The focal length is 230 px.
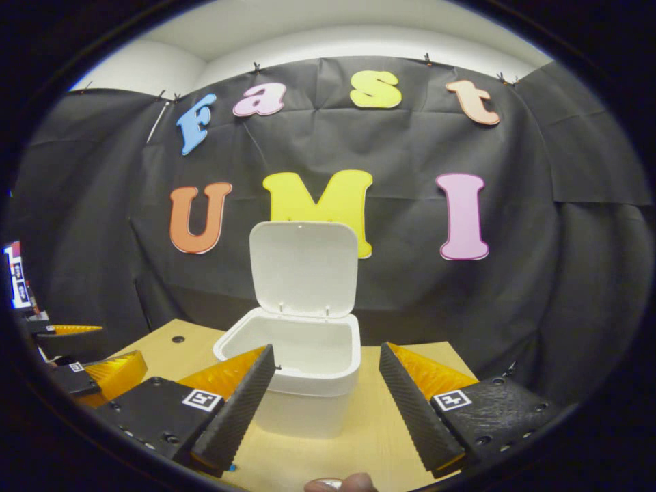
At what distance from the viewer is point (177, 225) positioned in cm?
70.2

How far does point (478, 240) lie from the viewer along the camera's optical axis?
0.564 m

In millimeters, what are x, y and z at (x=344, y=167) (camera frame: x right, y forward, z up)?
(50, 624, 265)

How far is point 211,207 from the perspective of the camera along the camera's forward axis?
27.00 inches

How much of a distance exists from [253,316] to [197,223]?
0.554 meters

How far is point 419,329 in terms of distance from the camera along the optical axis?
613mm

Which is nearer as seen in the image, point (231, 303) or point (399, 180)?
point (399, 180)

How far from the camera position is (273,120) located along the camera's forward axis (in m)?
0.643

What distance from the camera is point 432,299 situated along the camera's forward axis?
601 mm

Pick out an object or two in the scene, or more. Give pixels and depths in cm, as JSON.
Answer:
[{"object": "black cloth wall", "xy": [504, 287], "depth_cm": 56.0}]

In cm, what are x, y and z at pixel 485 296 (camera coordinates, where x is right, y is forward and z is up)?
(50.9, 57.4, -16.8)

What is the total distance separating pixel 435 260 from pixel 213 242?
2.311ft

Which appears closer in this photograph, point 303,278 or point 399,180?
point 303,278

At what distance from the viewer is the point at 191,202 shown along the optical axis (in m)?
0.695

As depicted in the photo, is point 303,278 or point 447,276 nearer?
point 303,278

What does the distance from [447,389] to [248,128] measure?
870 mm

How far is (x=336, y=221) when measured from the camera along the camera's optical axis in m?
0.633

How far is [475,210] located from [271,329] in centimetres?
64.4
